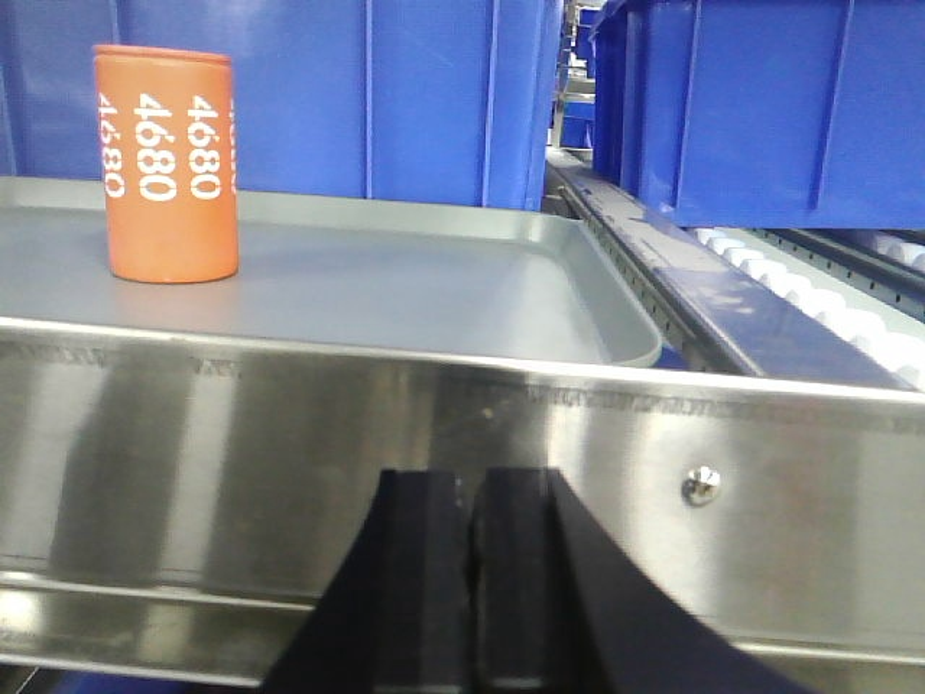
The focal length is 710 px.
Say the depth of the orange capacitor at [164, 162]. 252 mm
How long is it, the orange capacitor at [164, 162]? 82 mm
